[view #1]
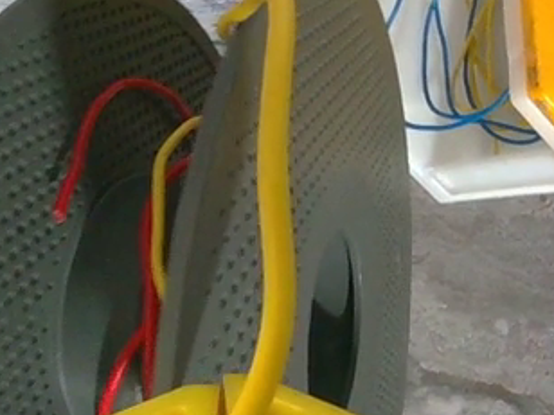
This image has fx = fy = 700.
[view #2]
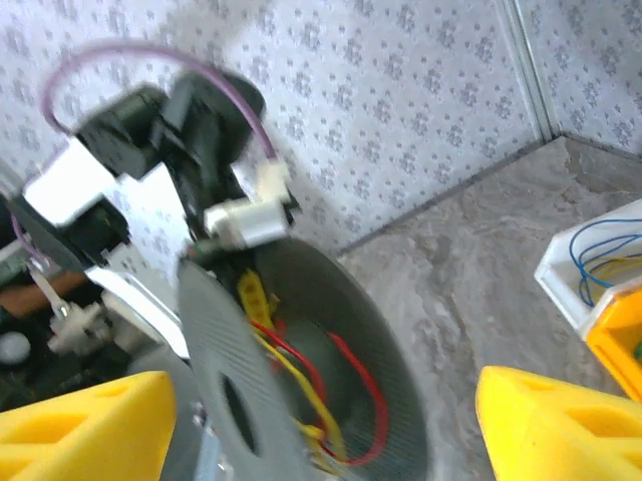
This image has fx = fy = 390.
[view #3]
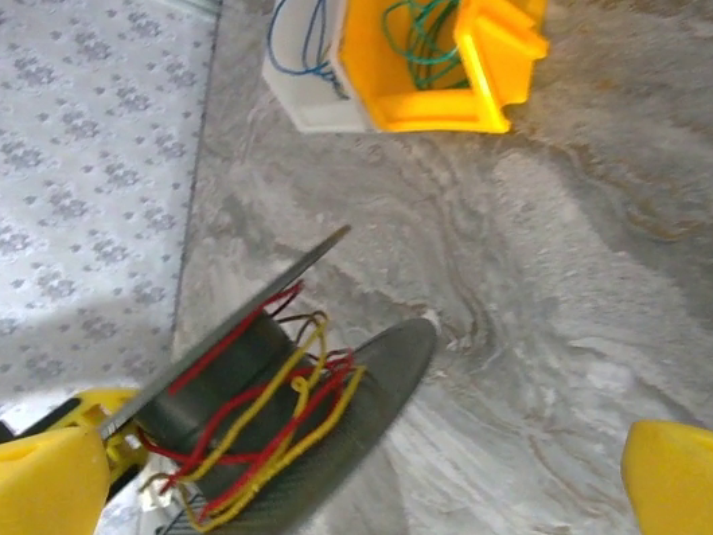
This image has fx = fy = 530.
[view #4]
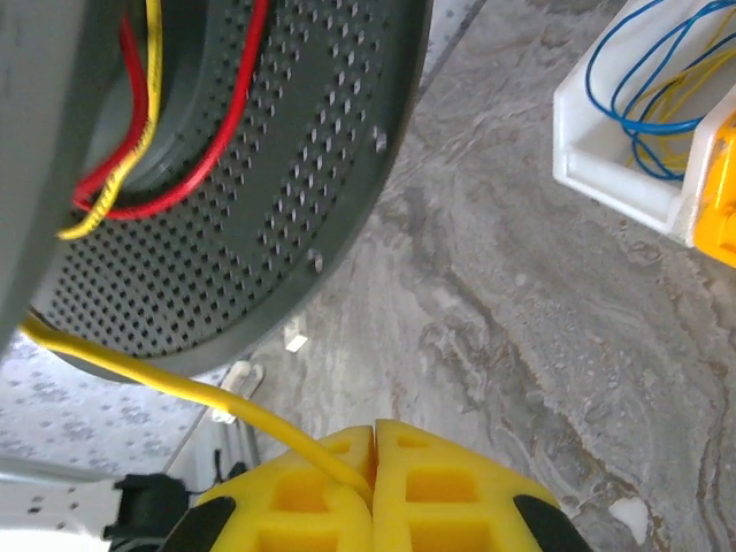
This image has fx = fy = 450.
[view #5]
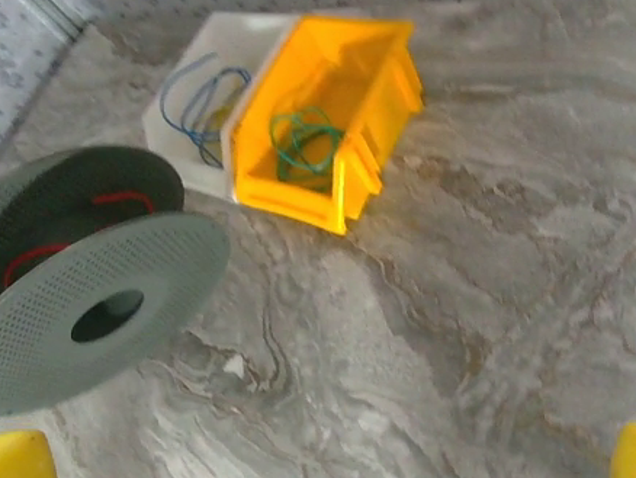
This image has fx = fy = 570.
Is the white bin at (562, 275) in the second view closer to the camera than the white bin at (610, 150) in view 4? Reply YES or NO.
NO

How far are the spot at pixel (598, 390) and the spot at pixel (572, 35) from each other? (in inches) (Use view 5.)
12.2 in

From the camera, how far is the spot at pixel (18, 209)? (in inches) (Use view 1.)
6.3 in

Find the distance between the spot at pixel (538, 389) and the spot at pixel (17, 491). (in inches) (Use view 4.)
18.0 in

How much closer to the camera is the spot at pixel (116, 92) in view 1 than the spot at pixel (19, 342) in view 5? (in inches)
5.6 in

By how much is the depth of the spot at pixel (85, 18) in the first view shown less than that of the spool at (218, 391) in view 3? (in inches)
1.5 in

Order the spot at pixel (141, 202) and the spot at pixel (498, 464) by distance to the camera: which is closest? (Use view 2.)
the spot at pixel (498, 464)

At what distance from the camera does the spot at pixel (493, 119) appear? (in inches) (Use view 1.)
16.8 in

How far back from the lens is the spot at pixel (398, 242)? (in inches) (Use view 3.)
16.3 in

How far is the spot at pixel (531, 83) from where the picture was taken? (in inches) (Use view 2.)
31.5 in

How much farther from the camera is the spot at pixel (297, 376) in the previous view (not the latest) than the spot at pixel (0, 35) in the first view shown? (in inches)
16.8 in

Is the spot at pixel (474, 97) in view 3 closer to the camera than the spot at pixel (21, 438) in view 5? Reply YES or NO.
NO

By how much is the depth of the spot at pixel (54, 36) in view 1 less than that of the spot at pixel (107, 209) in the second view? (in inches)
14.8 in

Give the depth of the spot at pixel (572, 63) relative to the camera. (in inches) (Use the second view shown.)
27.0 in

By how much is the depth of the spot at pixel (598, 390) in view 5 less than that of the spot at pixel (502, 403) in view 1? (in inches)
3.8 in

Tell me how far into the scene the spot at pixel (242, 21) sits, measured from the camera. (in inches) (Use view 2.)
28.2 in

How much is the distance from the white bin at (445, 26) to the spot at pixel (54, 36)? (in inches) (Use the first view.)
12.9 in

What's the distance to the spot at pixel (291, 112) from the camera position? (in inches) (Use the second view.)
31.5 in

